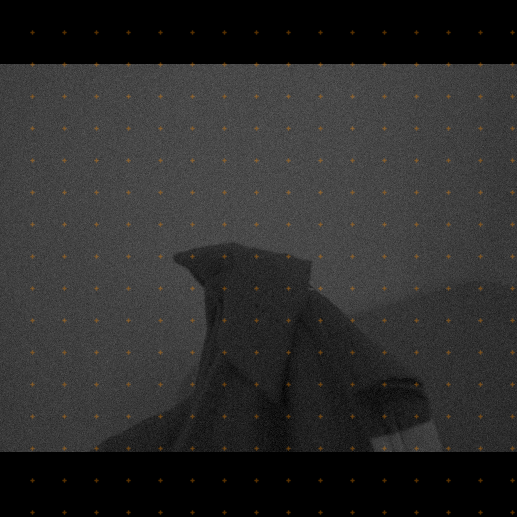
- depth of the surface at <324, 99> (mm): 588
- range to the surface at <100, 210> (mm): 522
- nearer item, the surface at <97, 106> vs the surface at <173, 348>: surface at <97, 106>
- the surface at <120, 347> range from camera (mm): 623
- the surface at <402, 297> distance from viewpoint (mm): 889
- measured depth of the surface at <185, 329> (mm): 663
